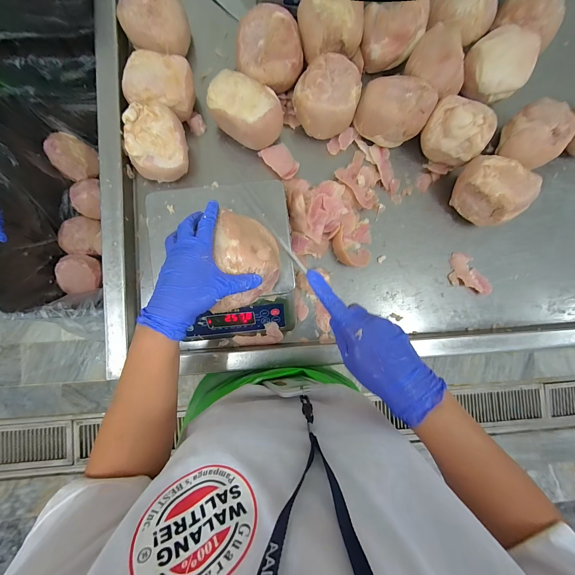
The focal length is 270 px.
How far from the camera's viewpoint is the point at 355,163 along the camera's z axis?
57.7cm

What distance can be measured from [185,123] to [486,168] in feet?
1.946

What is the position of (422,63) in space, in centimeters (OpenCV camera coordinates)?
(25.9, -43.1, 51.7)

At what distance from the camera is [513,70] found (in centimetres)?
53.4

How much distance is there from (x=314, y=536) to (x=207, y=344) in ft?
1.293

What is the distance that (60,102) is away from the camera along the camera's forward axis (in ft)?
2.125

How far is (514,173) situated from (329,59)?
407 mm

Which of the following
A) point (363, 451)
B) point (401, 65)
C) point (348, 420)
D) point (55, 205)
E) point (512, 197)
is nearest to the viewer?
point (363, 451)

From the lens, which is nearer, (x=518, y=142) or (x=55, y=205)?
(x=518, y=142)

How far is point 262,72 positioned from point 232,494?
2.074 ft

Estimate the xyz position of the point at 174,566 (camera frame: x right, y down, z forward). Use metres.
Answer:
(-0.072, 0.177, 0.171)

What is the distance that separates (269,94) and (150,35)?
0.856ft

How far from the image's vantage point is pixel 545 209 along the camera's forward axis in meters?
0.615

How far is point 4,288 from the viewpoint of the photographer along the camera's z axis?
614 millimetres

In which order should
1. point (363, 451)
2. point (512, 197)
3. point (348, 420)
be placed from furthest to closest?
point (512, 197) > point (348, 420) > point (363, 451)

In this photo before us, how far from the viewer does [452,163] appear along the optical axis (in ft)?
1.828

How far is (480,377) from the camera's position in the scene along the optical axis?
4.650 ft

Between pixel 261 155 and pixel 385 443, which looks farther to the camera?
pixel 261 155

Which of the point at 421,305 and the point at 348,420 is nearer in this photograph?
the point at 348,420

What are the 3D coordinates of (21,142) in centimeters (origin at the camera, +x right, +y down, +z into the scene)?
(-64.2, -35.1, 65.0)

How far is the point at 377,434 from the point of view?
0.279 m

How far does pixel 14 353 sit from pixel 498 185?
1902 mm

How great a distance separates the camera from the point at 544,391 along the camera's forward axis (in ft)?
4.737
